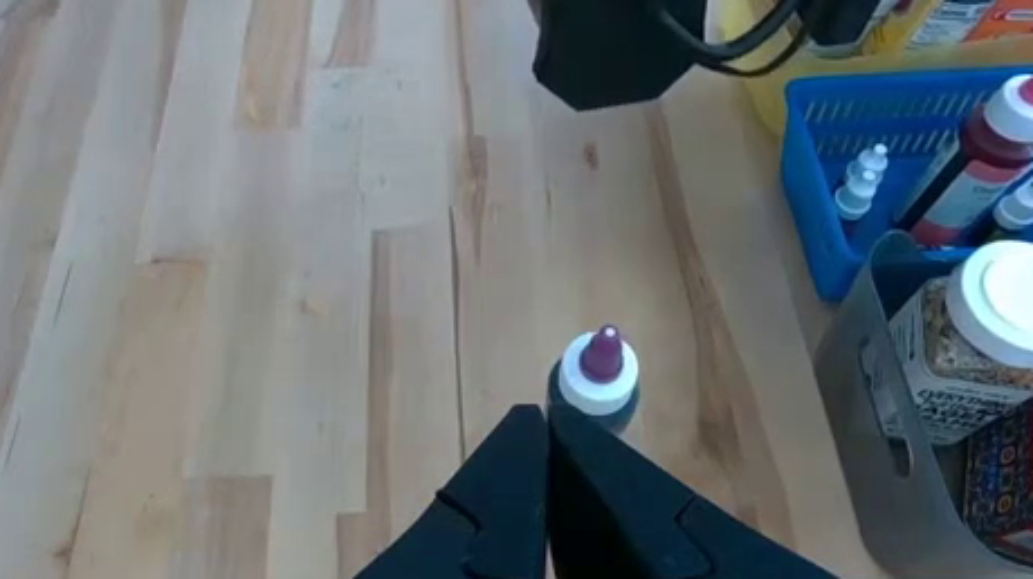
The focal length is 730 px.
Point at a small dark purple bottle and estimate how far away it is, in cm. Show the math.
Location: (593, 382)
Opposite edges: (562, 357), (639, 389)
Size in the image = √((639 − 562)² + (389 − 357)²) = 83 px
Physical size ≈ 2.9 cm
Depth = focal length × physical size / size in the image = 730 × 2.9 / 83 = 25.5 cm
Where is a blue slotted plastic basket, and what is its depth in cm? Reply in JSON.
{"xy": [899, 111], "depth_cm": 38.9}
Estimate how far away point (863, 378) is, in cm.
31.2
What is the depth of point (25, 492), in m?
0.338
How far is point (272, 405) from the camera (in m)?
0.358
